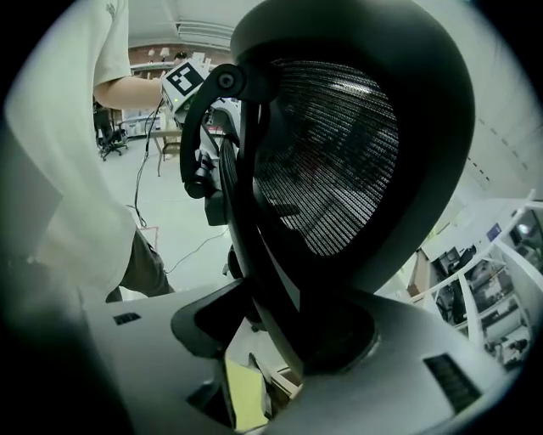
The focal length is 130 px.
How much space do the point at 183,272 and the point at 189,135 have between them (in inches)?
44.32

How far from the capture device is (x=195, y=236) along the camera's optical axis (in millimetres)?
1133

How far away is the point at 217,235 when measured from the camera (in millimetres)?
1231

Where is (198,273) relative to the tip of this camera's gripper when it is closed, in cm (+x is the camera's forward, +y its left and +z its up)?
(81.8, 60.6, -41.9)

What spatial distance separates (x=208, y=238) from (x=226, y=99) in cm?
120.4

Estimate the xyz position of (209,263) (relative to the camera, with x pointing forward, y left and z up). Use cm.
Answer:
(101.2, 54.9, -41.5)

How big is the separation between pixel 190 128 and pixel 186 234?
1265mm

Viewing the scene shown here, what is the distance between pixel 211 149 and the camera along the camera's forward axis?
222 millimetres

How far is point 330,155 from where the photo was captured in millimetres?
97

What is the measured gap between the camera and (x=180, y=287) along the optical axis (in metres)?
0.793

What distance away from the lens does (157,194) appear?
125.6 centimetres

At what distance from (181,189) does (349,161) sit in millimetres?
1893

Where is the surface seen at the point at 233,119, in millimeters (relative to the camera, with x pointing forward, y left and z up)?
(214, 77, 191)

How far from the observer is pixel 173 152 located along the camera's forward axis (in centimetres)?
149.5

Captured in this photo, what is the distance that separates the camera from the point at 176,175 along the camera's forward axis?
160.7 cm

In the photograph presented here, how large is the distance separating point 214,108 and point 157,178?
195.9cm

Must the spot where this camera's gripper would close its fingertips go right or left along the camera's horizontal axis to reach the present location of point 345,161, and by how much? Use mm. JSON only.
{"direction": "right", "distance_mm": 66}

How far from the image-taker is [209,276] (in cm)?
94.3

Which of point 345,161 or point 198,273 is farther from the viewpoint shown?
point 198,273

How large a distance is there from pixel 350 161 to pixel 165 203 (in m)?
1.729

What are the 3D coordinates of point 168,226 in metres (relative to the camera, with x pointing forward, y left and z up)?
(1.078, 1.039, -0.104)
